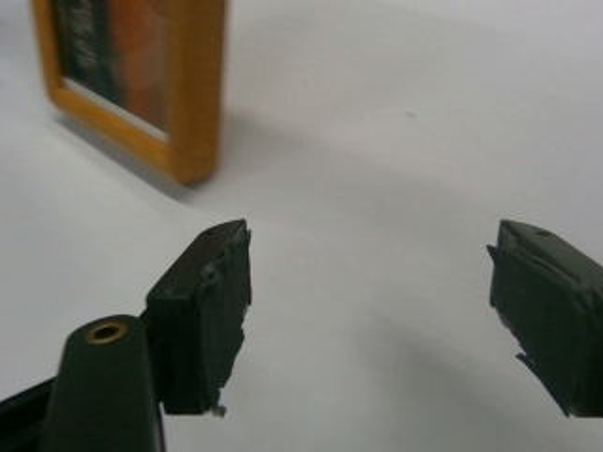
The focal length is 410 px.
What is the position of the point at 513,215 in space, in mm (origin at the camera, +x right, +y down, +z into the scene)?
(85, -4, 157)

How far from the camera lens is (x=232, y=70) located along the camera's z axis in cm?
24.7

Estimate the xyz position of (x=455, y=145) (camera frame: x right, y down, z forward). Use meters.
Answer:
(0.071, -0.037, 0.184)

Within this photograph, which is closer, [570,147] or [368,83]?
[570,147]

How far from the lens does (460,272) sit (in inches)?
5.69

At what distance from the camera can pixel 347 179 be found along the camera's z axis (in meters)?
0.18

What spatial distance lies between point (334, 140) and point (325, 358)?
10.6cm

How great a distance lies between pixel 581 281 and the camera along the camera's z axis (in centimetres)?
6.7

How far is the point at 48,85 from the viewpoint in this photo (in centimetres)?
22.5

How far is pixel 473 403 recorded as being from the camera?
11.7 centimetres

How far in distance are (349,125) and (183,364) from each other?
15.5cm

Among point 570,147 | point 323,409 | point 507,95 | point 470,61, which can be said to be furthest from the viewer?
point 470,61

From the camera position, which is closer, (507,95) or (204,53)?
(204,53)

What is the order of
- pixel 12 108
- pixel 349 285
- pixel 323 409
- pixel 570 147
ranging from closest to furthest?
pixel 323 409
pixel 349 285
pixel 570 147
pixel 12 108

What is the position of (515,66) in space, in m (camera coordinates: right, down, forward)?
(0.118, -0.088, 0.216)

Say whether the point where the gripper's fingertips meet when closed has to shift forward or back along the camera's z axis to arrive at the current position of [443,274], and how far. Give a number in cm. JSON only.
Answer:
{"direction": "forward", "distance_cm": 3.4}

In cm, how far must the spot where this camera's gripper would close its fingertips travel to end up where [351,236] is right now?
5.0

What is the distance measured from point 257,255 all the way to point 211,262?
0.08m

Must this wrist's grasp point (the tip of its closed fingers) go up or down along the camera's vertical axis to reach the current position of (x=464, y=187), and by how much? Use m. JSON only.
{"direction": "up", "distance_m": 0.025}

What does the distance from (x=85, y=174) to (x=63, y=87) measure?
0.05m

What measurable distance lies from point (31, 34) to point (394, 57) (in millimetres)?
268

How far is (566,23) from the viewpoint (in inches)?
9.33

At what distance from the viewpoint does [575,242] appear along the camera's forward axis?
0.15 m

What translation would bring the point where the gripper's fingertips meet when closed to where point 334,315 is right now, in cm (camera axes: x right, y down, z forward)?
(-0.7, 2.3, 3.0)

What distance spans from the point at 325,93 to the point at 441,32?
0.298 feet

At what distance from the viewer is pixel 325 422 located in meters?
0.12

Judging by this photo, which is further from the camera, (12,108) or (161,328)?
(12,108)
